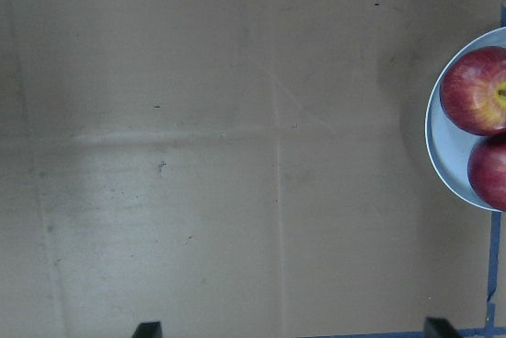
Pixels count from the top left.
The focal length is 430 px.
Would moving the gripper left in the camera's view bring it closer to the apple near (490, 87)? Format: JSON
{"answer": "no"}
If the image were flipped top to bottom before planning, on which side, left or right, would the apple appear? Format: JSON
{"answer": "right"}
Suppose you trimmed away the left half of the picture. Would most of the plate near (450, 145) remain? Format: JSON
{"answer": "yes"}
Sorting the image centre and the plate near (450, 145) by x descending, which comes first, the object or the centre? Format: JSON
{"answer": "the object"}
